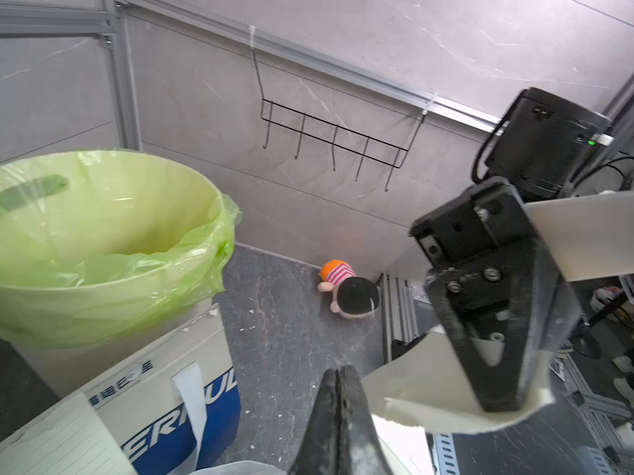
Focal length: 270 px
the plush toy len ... 17.7 cm
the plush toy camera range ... 65.1 cm
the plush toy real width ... 9.8 cm
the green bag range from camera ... 42.0 cm
